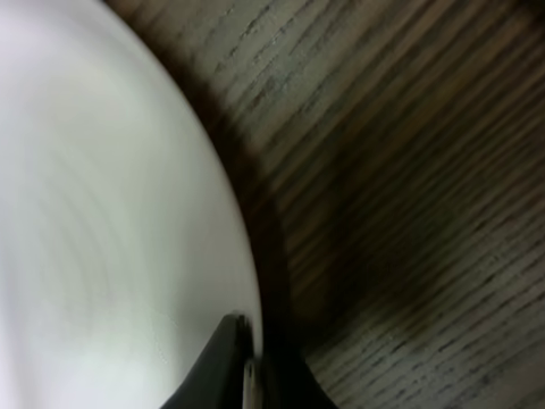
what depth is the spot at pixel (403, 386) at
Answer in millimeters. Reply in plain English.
From the viewpoint of this photo, the spot at pixel (403, 386) is 98 millimeters away.

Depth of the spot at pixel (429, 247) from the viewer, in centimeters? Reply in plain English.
The z-distance from the camera to the spot at pixel (429, 247) is 8.9 centimeters.

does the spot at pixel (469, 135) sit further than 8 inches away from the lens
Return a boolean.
false

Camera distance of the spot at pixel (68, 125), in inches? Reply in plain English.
Along the camera's viewing axis, the spot at pixel (68, 125) is 3.6 inches out.

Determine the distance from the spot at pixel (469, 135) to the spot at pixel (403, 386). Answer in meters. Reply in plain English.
In the real scene, the spot at pixel (469, 135) and the spot at pixel (403, 386) are separated by 0.065 meters, point to point.

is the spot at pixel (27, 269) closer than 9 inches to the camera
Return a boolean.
true

